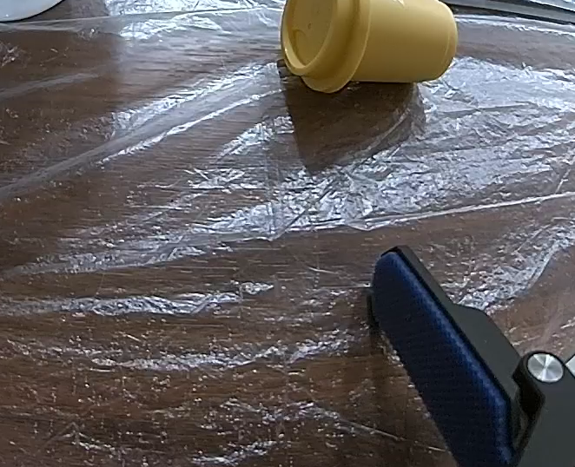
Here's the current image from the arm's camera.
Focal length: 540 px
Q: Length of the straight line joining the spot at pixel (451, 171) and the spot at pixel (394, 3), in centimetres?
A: Around 5.0cm
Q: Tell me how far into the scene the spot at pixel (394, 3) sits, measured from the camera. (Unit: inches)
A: Around 4.8in
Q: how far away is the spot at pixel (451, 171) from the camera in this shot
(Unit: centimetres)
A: Around 14.7cm
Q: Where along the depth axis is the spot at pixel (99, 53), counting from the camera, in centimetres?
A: Around 13.5cm
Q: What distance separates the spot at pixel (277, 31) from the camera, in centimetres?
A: Around 15.2cm
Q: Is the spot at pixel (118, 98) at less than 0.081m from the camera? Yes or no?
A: No
